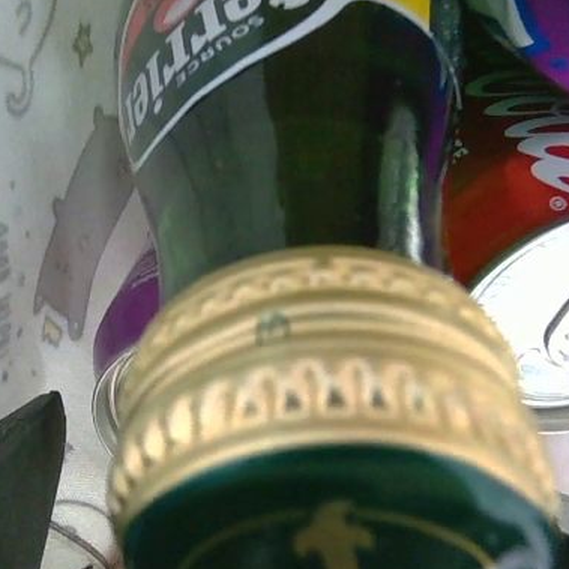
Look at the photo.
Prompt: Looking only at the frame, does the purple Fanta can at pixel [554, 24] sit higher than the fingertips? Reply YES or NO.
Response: YES.

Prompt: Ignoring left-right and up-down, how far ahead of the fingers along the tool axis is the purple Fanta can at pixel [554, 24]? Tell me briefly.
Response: The purple Fanta can at pixel [554, 24] is 9 mm ahead.

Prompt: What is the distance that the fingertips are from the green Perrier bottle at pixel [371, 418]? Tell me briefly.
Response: Around 100 mm to the green Perrier bottle at pixel [371, 418].

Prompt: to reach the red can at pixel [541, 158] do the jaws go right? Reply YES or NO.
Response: YES

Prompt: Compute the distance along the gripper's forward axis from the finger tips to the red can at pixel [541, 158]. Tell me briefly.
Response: 9 mm or so.

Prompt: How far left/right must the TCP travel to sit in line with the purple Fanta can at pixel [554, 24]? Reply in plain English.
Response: Roughly 52 mm to the right for the purple Fanta can at pixel [554, 24].

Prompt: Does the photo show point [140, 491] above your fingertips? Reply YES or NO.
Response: NO.

